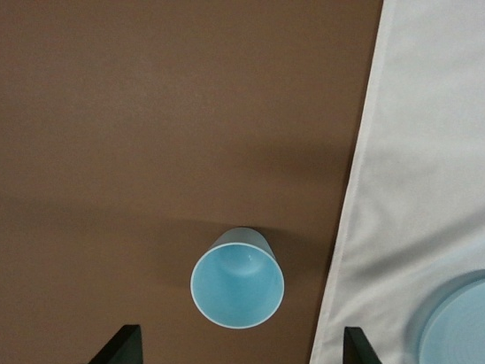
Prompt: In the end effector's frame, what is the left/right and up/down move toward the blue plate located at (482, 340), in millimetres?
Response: 259 mm right, then 98 mm down

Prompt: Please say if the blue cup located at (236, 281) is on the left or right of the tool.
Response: Left

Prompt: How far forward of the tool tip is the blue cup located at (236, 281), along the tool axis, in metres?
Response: Roughly 0.196 m

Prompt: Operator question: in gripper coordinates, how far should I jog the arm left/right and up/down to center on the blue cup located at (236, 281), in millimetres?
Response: 19 mm left, then 23 mm down

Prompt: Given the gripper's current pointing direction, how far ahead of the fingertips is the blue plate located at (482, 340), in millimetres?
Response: Roughly 215 mm

